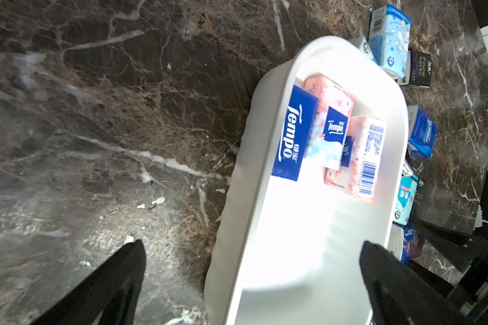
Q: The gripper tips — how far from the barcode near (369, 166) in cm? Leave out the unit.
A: 14.9
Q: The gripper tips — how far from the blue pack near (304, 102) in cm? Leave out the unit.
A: 11.7
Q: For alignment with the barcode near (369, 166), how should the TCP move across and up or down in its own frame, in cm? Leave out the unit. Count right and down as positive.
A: 10.5, 2.8
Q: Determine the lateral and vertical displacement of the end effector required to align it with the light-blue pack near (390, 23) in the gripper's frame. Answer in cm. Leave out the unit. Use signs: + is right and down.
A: 15.9, -8.3
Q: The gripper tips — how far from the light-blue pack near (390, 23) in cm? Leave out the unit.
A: 28.3
